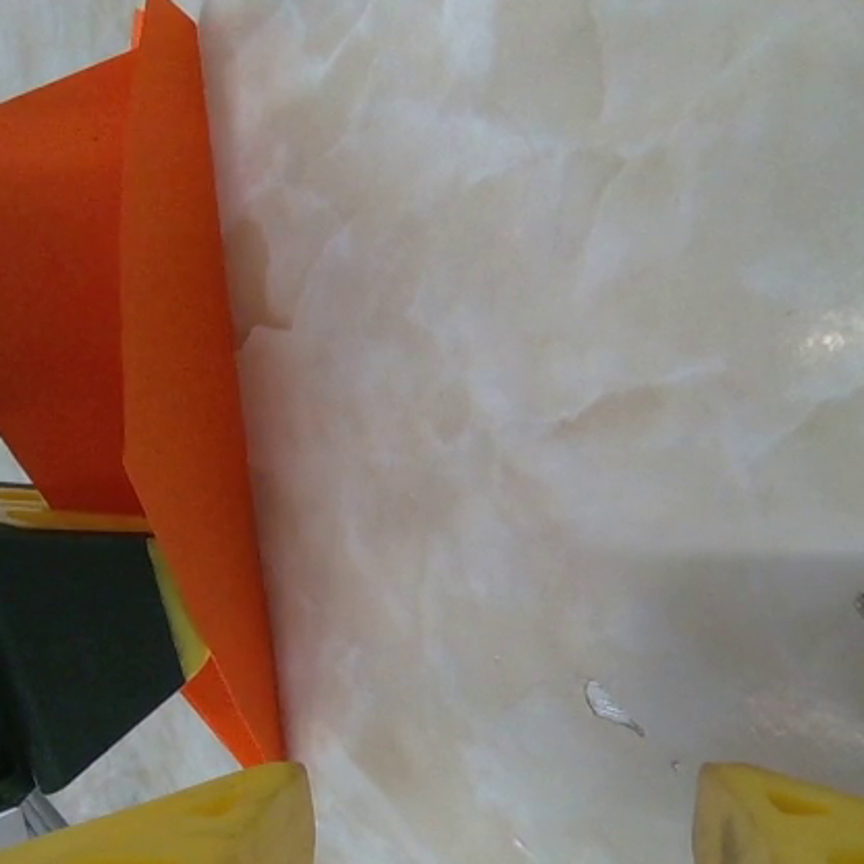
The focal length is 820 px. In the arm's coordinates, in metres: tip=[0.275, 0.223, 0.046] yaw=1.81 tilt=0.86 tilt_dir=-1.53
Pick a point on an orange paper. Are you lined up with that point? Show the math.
Orange paper: at (44, 231)
Spot straight below the gripper: (694, 692)
Error right in the picture ≈ -0.156 m
Error up in the picture ≈ 0.065 m
Picture right, in the arm's axes = (cos(yaw), sin(yaw)) = (cos(1.81), sin(1.81)) = (-0.237, 0.972)
Picture up, in the arm's axes = (-sin(yaw), cos(yaw)) = (-0.972, -0.237)
Move = error right × picture right + error up × picture up = -0.156 × (-0.237, 0.972) + 0.065 × (-0.972, -0.237) = (-0.026, -0.167) m
Target = tip + move = (0.275, 0.223) + (-0.026, -0.167) = (0.249, 0.056) m
Distance to move = √((-0.026)² + (-0.167)²) = 0.169 m
Lined up (within 0.02 m)? 0.169 ≥ 0.02, so no
